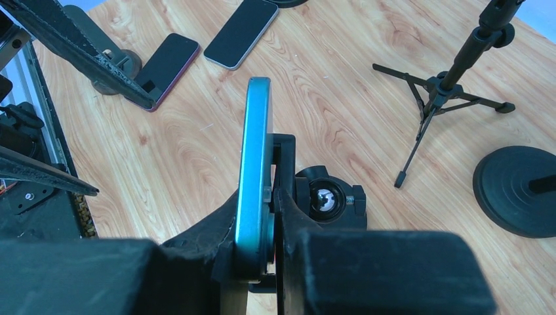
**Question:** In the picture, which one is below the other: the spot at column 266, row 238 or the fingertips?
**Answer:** the spot at column 266, row 238

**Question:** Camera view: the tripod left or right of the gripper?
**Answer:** right

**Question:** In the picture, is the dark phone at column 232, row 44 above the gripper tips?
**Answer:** yes

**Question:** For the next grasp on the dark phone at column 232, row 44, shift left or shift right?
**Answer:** left

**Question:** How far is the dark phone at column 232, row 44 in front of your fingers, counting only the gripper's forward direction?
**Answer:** 36.8 centimetres

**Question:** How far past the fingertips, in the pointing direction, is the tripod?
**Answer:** 15.6 centimetres

